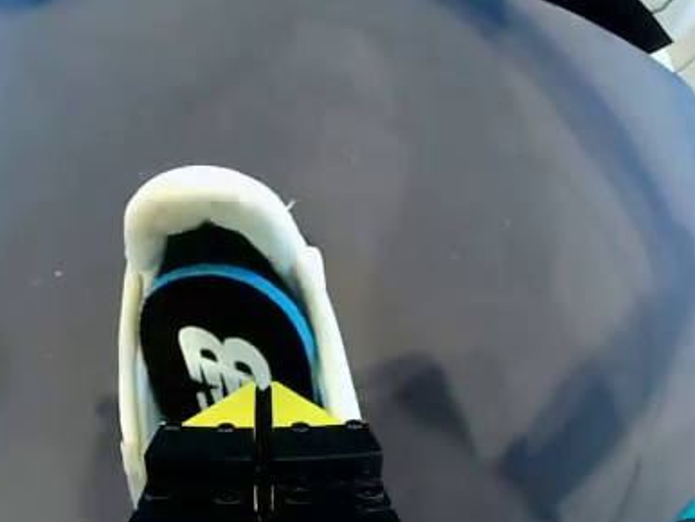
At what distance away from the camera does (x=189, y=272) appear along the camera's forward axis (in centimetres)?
9.6

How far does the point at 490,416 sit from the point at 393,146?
183 mm

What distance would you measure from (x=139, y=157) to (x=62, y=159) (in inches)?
2.23

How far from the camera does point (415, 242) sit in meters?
0.228

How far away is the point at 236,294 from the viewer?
100mm

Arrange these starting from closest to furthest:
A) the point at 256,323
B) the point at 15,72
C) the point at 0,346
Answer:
the point at 256,323
the point at 0,346
the point at 15,72

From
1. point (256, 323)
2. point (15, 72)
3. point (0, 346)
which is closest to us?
point (256, 323)

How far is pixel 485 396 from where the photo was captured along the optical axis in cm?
21.9

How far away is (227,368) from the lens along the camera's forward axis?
113mm

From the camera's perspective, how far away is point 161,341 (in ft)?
0.344

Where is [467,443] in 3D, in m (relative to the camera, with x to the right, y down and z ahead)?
(0.079, 0.112, 0.211)

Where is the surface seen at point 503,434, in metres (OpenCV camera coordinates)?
(0.107, 0.112, 0.217)

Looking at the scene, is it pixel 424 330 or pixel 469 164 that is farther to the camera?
pixel 469 164

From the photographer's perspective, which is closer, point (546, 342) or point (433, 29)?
point (546, 342)

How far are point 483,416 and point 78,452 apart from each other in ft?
0.795

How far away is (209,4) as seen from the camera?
234 mm

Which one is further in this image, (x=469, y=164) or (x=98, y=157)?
(x=469, y=164)

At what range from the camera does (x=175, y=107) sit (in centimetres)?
21.1

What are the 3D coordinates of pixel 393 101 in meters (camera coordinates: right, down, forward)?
(0.035, -0.108, 0.247)

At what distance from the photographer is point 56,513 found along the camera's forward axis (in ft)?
0.466

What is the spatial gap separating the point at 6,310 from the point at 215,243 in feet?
0.596

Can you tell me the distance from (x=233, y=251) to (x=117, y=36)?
0.798 feet

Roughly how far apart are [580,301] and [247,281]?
0.852 feet
